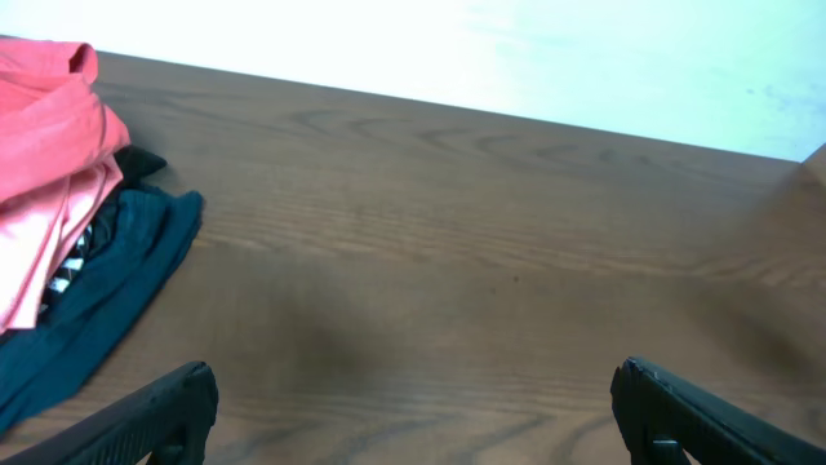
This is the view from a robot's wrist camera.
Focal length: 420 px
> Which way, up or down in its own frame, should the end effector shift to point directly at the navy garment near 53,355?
down
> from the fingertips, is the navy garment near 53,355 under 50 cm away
yes
